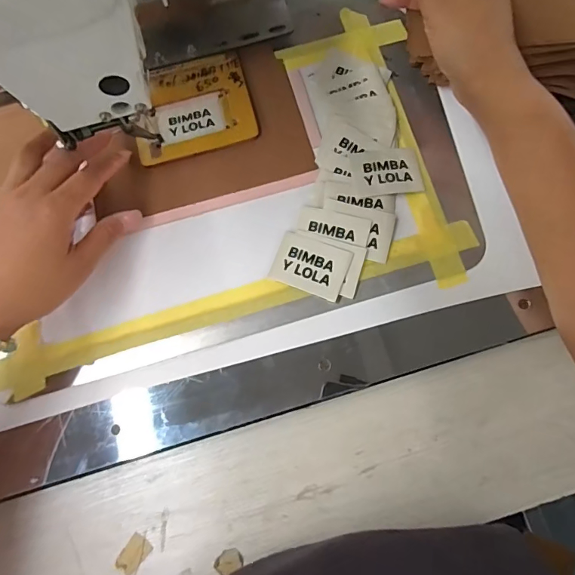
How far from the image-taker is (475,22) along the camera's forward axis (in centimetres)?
27.2

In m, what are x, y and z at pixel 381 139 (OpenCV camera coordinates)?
(0.080, -0.126, 0.359)

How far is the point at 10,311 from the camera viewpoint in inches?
11.54

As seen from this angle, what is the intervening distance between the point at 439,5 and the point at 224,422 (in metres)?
0.328

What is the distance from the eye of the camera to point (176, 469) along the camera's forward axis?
0.339m

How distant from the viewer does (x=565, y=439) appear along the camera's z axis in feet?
1.026

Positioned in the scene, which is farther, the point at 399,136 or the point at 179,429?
the point at 399,136

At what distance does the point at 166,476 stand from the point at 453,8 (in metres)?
0.390

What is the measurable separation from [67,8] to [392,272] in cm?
25.9

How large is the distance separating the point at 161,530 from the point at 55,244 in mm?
218

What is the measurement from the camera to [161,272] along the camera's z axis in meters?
0.356

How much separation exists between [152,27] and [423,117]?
0.272 m

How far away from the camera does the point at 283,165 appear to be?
371 mm

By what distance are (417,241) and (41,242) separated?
273 millimetres

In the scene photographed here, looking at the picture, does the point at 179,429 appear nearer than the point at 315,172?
Yes

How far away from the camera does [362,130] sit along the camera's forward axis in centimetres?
36.2

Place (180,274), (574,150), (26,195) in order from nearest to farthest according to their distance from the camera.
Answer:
(574,150) < (26,195) < (180,274)

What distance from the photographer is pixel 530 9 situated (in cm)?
32.4

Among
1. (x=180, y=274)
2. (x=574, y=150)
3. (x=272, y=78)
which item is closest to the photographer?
(x=574, y=150)

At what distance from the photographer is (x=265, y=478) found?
0.332 m

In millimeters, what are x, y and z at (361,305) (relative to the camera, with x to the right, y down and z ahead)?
(57, 14, 332)

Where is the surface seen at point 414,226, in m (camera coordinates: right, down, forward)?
(0.104, -0.050, 0.345)
